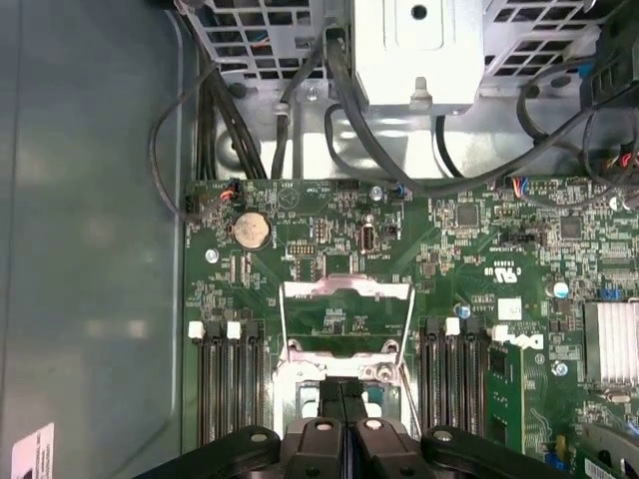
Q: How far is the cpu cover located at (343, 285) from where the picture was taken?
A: That's 22.4 cm.
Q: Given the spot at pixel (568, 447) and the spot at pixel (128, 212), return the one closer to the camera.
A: Looks like the spot at pixel (128, 212).
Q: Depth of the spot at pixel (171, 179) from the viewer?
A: It's 21.7 cm away.
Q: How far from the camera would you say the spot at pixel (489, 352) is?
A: Somewhere near 20.8 cm.
